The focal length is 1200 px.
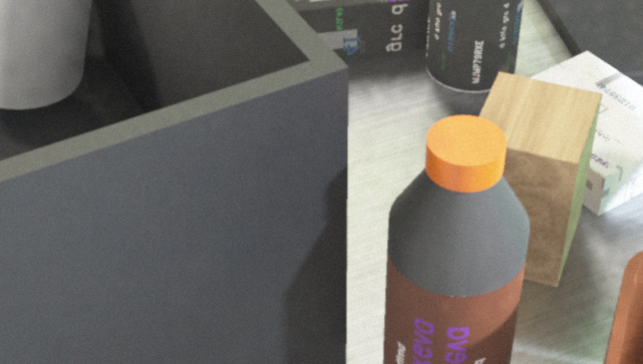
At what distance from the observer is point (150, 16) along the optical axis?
60.9cm

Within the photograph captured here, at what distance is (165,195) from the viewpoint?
42.8 centimetres

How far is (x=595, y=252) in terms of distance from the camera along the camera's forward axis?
0.60 meters

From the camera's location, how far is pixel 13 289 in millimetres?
419

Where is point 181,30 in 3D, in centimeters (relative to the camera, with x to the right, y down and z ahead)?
(-6.7, -7.2, 57.0)

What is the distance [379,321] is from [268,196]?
138 millimetres

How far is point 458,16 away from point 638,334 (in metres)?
0.23

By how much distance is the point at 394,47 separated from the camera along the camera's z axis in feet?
2.40

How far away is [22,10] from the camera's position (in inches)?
23.55

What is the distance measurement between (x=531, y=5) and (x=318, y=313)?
13.31 inches

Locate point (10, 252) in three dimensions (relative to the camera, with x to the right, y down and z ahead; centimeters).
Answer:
(-10.6, 2.4, 40.9)

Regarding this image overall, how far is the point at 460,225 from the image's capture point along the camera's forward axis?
0.46m

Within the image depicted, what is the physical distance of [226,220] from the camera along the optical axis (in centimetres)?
45.1

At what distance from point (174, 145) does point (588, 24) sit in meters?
0.40
